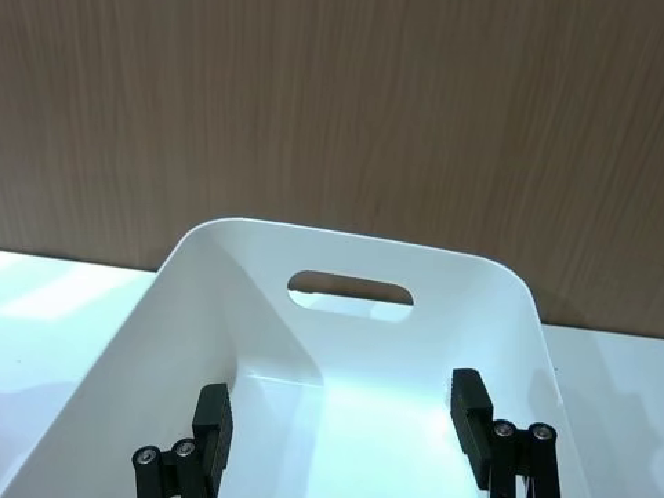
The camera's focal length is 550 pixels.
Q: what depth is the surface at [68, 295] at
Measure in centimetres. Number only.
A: 43
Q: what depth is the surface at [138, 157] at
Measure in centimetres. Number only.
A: 40
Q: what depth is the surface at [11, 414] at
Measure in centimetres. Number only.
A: 34
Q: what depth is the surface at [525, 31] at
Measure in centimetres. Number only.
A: 31
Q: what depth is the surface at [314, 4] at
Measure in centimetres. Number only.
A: 32
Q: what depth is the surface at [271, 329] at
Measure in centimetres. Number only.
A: 36
